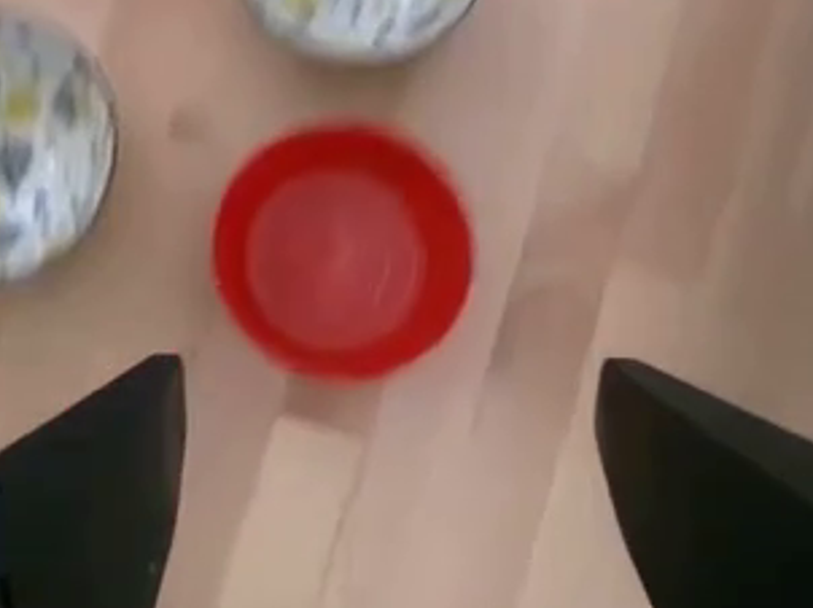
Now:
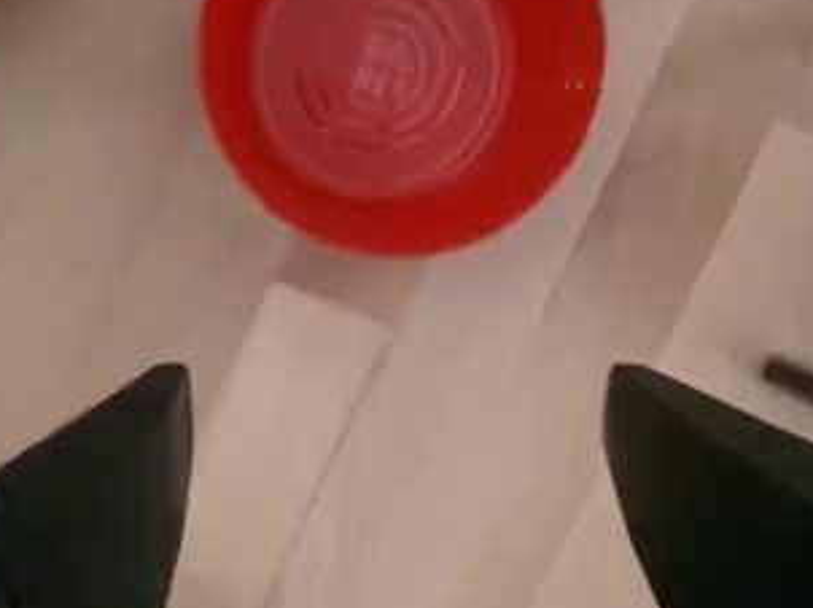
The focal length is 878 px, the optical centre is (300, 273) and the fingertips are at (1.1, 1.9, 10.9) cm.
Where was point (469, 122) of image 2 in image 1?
[398, 287]
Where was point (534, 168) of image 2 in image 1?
[443, 306]
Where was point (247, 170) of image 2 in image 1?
[251, 333]
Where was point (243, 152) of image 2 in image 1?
[247, 321]
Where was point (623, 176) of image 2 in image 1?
[511, 319]
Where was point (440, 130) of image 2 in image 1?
[378, 294]
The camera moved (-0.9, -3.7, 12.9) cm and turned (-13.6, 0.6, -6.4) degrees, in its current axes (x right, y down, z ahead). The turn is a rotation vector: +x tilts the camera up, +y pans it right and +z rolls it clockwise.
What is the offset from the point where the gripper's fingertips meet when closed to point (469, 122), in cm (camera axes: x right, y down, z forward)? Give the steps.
Match in image 1: (398, 287)
Lens distortion: small
With the camera's turn undone = (398, 287) rotated by (13.6, -0.6, 6.4) degrees = (400, 87)
Shift in x = 400 − 469 = -69 px
Pixels from centre = 400 − 300 = 100 px
Depth = (focal length × move right − pixels from centre × move ahead) / shift = (878 × (-0.9) − 100 × 12.9) / (-69) = (-790.2 − 1290) / (-69) = -2080.2 / (-69) = 30.1 cm
Right of the camera = (x − centre x) × depth / focal length = (469 − 300) × 30.1 / 878 = 5.8 cm
Down from the camera = (y − centre y) × depth / focal length = (122 − 273) × 30.1 / 878 = -5.2 cm
Offset = (right, down, depth) − fingertips = (5.8, -5.2, 30.1) − (1.1, 1.9, 10.9) = (4.7, -7.1, 19.2) cm
Between the fingers? no
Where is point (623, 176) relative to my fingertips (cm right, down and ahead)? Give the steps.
Match in image 1: (511, 319)
Lens distortion: small
With the camera's turn undone = (511, 319) rotated by (13.6, -0.6, 6.4) degrees = (509, 133)
Shift in x = 509 − 623 = -114 px
Pixels from centre = 509 − 300 = 209 px
Depth = (focal length × move right − pixels from centre × move ahead) / shift = (878 × (-0.9) − 209 × 12.9) / (-114) = (-790.2 − 2696.1) / (-114) = -3486.3 / (-114) = 30.6 cm
Right of the camera = (x − centre x) × depth / focal length = (623 − 300) × 30.6 / 878 = 11.3 cm
Down from the camera = (y − centre y) × depth / focal length = (176 − 273) × 30.6 / 878 = -3.4 cm
Offset = (right, down, depth) − fingertips = (11.3, -3.4, 30.6) − (1.1, 1.9, 10.9) = (10.2, -5.3, 19.7) cm
Between the fingers? no
